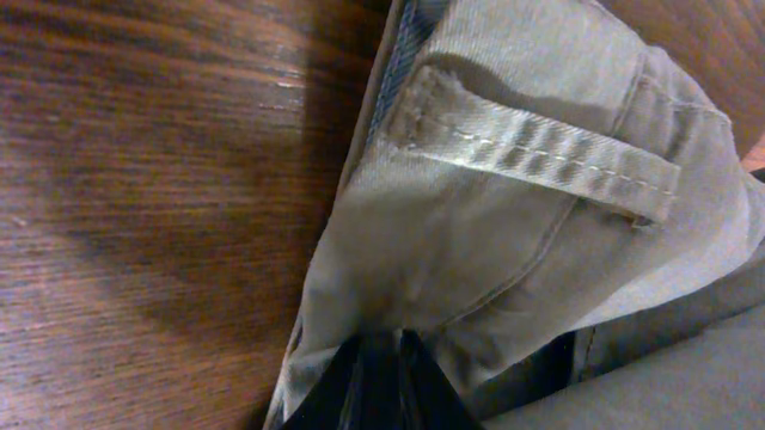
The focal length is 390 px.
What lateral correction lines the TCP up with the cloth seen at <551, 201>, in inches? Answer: right 1.4 in
